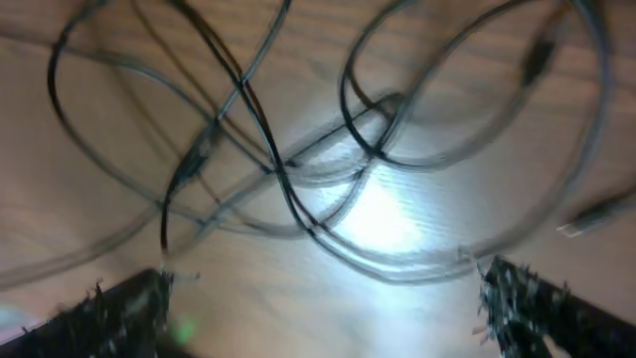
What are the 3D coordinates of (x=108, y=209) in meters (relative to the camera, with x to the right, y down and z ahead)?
(-0.230, 0.035, 0.357)

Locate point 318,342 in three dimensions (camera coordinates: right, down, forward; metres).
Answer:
(0.004, 0.172, 0.335)

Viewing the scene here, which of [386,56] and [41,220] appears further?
[41,220]

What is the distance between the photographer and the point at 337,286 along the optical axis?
11.51 inches

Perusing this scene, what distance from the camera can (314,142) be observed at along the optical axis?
0.787ft

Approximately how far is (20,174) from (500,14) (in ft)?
1.676

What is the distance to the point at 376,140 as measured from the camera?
224 millimetres

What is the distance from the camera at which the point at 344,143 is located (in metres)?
0.232

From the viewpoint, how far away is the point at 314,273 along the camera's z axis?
295mm

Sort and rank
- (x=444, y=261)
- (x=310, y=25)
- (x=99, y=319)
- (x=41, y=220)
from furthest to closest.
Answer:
(x=41, y=220) → (x=444, y=261) → (x=310, y=25) → (x=99, y=319)

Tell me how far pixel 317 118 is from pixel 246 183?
8.9cm

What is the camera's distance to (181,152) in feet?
0.942

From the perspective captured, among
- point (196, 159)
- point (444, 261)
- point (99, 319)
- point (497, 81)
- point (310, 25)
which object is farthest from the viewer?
point (196, 159)

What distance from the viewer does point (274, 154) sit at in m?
0.256

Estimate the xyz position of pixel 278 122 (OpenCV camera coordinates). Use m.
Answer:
(-0.027, -0.041, 0.243)

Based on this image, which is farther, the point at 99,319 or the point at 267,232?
the point at 267,232

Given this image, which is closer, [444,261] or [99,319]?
[99,319]

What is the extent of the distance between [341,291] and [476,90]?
0.657 ft

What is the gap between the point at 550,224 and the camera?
0.685 feet

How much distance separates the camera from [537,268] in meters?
0.224

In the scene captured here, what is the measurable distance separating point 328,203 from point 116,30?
0.219 metres

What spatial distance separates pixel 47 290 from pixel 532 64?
0.672 meters

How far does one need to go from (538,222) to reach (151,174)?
32.3 centimetres
